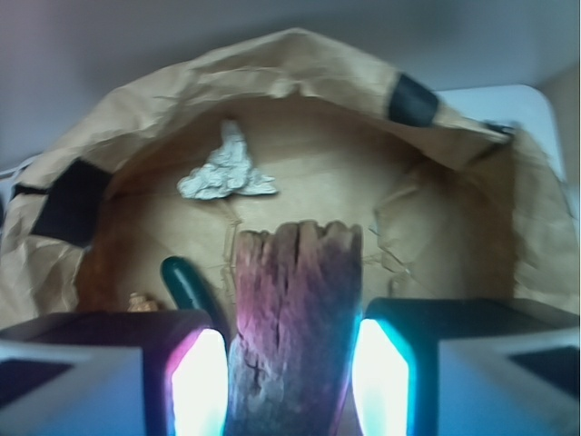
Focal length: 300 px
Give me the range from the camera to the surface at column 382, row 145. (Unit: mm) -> 192 millimetres
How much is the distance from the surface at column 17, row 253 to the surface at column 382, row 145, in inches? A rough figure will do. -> 8 inches
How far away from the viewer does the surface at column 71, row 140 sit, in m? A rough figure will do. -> 0.12 metres
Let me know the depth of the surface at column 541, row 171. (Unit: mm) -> 106 millimetres
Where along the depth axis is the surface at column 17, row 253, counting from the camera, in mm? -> 114 millimetres
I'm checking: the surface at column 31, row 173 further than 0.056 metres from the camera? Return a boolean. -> True
